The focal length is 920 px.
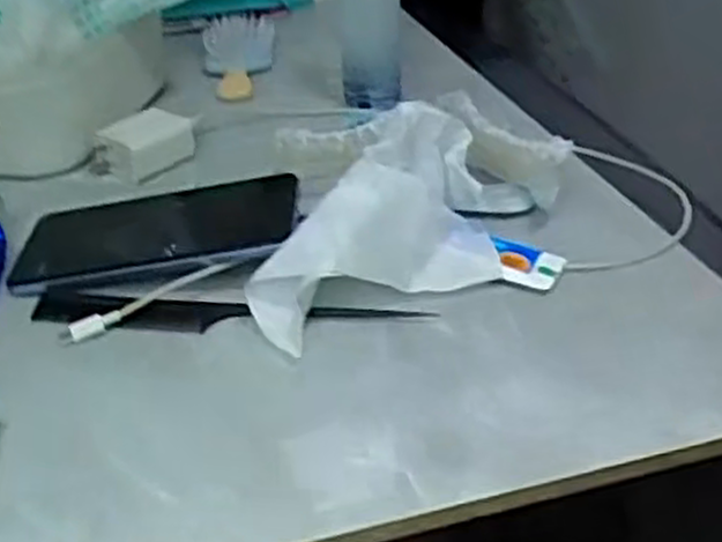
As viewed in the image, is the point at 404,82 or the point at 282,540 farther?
the point at 404,82

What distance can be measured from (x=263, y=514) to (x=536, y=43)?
0.805m

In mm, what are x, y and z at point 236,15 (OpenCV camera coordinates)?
(-111, -227, 814)

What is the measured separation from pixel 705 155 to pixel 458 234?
94.6 centimetres

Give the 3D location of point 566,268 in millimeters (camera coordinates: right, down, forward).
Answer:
(108, -1, 492)

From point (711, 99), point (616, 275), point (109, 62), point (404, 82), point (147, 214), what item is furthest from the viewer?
point (711, 99)

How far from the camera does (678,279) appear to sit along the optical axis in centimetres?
49.2

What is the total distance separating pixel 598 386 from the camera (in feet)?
1.361

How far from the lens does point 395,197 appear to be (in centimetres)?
48.4

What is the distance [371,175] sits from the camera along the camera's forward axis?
1.595ft

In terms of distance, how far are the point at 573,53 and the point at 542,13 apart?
0.093 m

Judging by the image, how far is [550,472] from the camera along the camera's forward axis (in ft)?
1.224

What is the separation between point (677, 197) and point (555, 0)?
500mm

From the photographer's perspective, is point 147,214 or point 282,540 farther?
point 147,214

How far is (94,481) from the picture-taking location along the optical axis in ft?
1.237

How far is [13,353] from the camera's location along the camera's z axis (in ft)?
1.469

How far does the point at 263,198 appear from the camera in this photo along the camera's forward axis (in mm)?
535

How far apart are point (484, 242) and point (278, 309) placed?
0.122 m

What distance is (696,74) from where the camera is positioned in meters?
1.224

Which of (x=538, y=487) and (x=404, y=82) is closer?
(x=538, y=487)

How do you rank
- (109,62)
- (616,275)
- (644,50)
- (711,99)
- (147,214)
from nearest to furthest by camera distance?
(616,275)
(147,214)
(109,62)
(644,50)
(711,99)

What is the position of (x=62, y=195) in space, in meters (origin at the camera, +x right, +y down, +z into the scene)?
(-0.202, -0.051, 0.616)

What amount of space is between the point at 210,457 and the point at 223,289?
0.114 metres
